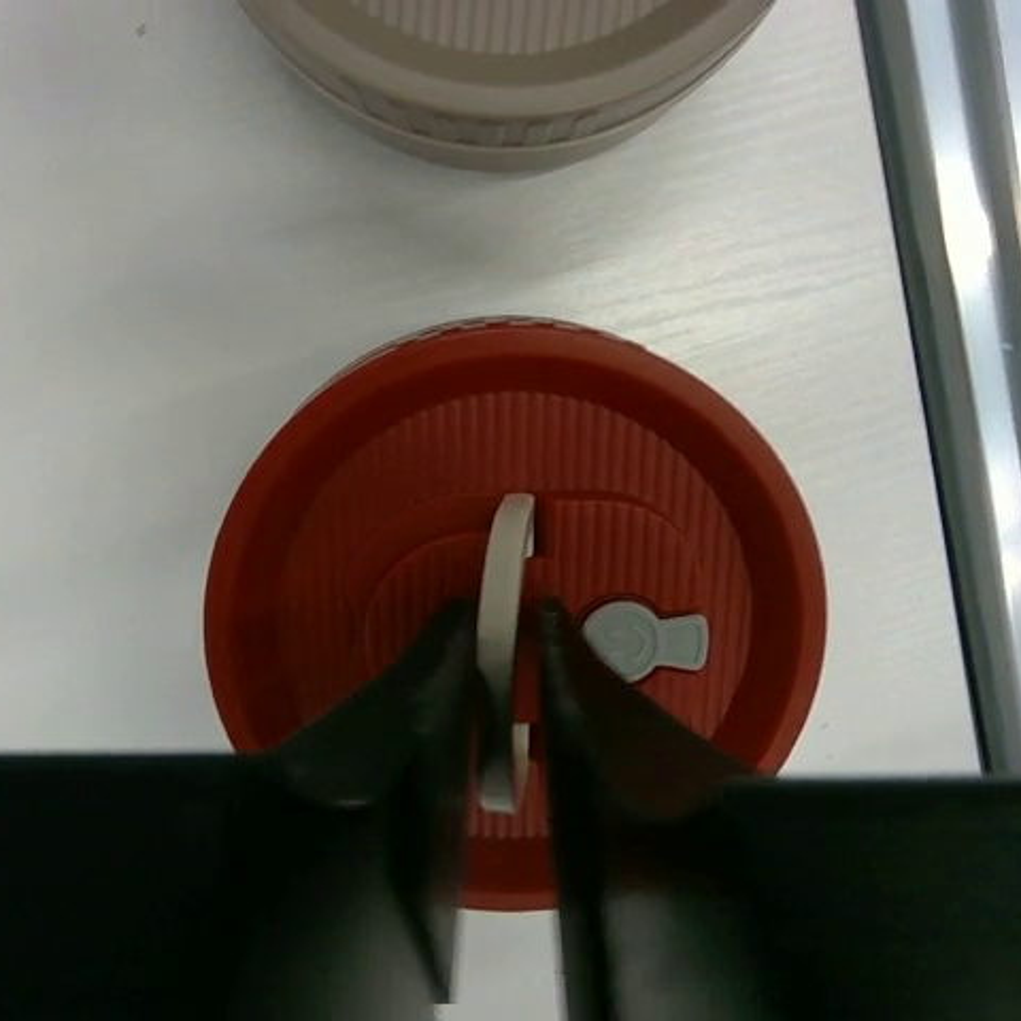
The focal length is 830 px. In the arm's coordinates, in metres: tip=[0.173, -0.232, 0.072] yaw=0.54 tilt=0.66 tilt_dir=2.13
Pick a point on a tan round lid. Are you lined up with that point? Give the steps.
Tan round lid: at (473, 84)
Where the gripper would land, going straight down: (501, 618)
Gap right in the picture ≈ -0.004 m
Gap up in the picture ≈ 0.090 m
Picture right, in the arm's axes = (cos(yaw), sin(yaw)) = (cos(0.54), sin(0.54)) = (0.858, 0.514)
Picture up, in the arm's axes = (-sin(yaw), cos(yaw)) = (-0.514, 0.858)
Move = gap right × picture right + gap up × picture up = -0.004 × (0.858, 0.514) + 0.090 × (-0.514, 0.858) = (-0.050, 0.075) m
Goal = tip + move = (0.173, -0.232) + (-0.050, 0.075) = (0.123, -0.157) m
Distance to move = √((-0.050)² + 0.075²) = 0.090 m
Lined up (within 0.02 m)? 0.090 ≥ 0.02, so no
